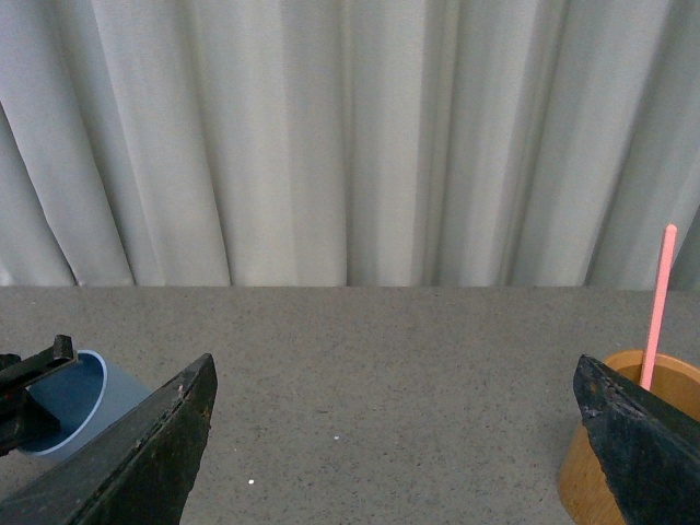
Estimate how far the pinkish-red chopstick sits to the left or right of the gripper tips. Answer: Right by 22.6 cm
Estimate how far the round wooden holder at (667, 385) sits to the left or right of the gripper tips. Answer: Right by 23.1 cm
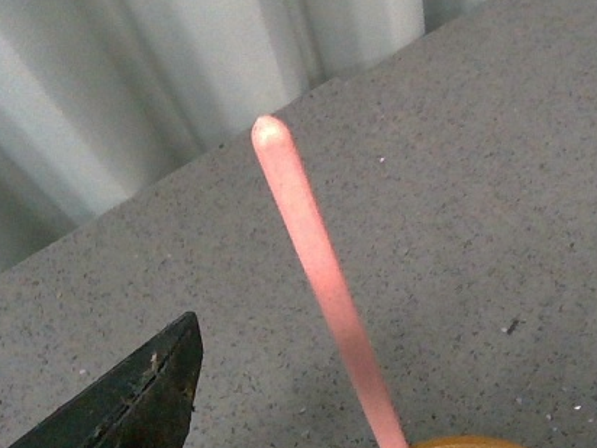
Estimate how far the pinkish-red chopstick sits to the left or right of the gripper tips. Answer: Left by 2.7 cm
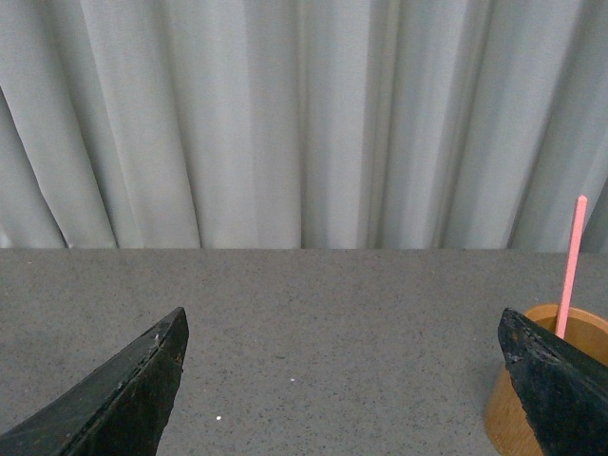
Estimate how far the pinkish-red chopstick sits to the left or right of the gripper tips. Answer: Right by 22.5 cm
